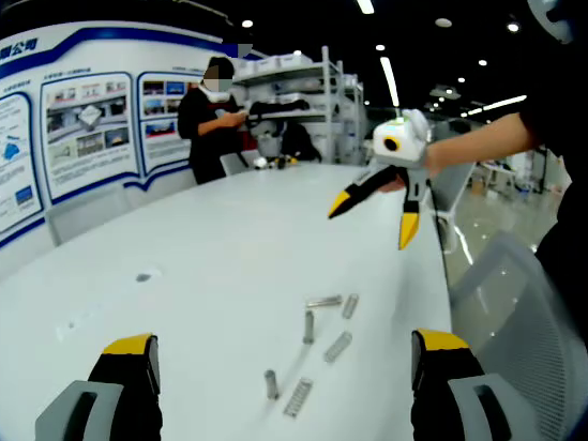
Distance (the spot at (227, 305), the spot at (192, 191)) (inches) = 37.0
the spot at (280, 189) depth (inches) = 42.0
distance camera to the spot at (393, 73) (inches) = 161.9
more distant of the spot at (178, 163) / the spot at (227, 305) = spot at (178, 163)
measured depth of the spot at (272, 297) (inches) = 15.1
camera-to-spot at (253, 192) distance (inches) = 41.2
